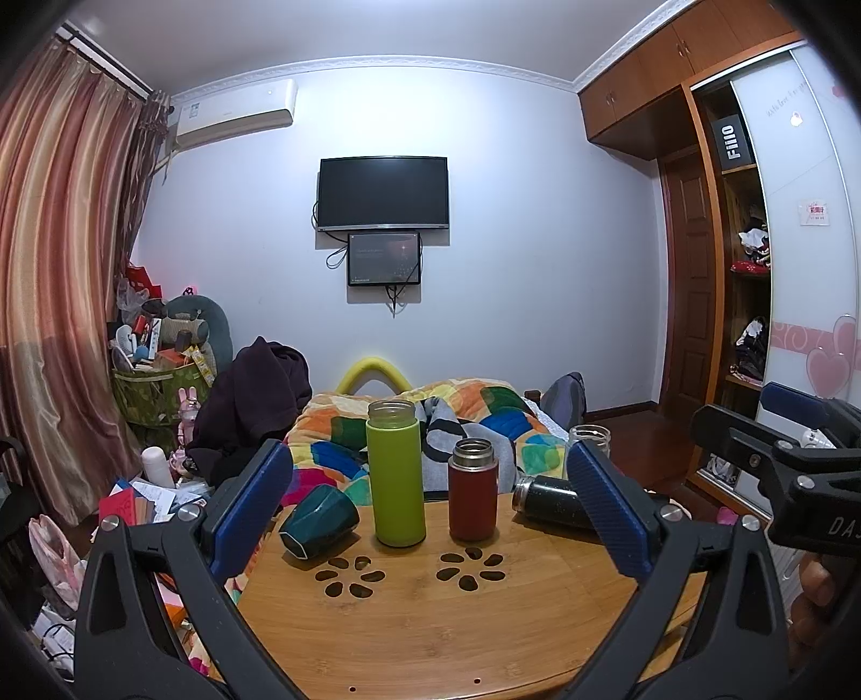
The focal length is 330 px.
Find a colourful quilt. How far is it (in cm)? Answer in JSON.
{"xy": [327, 443], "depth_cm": 84.2}
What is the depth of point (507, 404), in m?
1.05
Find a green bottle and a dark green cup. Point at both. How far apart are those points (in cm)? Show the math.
Green bottle: pixel (393, 426), depth ≈ 34.7 cm
Dark green cup: pixel (324, 516), depth ≈ 33.5 cm
Gap in the image plane ≈ 13.9 cm
Depth gap = 34.7 − 33.5 = 1.2 cm
Straight-line distance = √(gap in the image plane² + depth gap²) = √(13.9² + 1.2²) = 14.0 cm
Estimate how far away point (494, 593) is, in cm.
26.7
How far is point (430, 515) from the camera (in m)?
0.43
